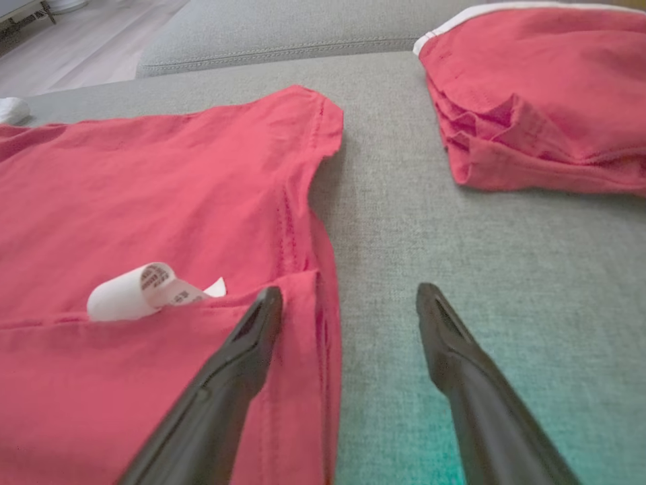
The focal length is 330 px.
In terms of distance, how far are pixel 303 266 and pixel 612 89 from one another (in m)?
0.158

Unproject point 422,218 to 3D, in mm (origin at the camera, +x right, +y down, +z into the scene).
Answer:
(45, -11, 149)

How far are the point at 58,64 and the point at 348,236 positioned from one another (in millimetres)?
2228

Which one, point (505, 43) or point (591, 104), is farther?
point (505, 43)

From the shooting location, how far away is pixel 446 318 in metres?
0.087

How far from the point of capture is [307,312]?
112 mm

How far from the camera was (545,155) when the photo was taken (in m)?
0.144

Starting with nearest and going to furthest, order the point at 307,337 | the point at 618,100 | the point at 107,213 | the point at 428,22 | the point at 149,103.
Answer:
the point at 307,337 → the point at 618,100 → the point at 107,213 → the point at 149,103 → the point at 428,22

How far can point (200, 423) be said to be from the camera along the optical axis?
0.062 meters

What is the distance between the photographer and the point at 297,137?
172 millimetres

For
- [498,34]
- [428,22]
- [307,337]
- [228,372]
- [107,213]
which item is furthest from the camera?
[428,22]

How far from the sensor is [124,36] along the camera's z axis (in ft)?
6.164

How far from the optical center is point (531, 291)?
119 mm

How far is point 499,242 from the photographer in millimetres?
135

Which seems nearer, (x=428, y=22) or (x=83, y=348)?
(x=83, y=348)

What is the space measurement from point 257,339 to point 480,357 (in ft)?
0.180

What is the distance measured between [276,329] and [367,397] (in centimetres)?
3.7

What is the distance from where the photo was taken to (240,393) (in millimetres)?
75

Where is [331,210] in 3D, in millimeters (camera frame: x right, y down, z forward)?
(4, -15, 159)

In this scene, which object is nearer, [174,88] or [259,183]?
[259,183]

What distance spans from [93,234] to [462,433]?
0.171 m

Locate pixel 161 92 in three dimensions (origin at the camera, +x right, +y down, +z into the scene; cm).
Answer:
(-13.7, -12.7, 30.0)

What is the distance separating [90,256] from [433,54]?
0.756 ft
